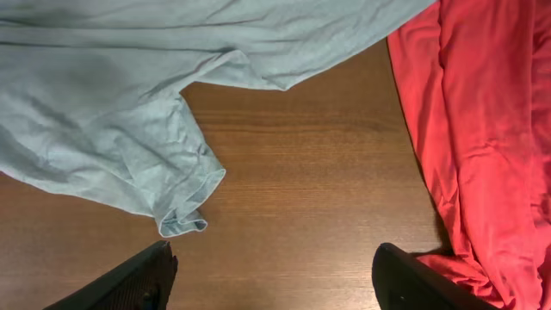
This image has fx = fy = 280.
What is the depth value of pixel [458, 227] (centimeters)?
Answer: Pixel [458, 227] sits about 33.5 cm away.
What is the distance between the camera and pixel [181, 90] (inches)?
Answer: 14.2 in or so.
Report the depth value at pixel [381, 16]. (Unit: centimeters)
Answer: 38.1 cm.
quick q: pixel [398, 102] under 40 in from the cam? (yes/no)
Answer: Yes
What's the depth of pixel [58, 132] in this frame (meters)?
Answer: About 0.348 m from the camera.
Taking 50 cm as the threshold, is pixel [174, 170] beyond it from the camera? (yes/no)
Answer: No
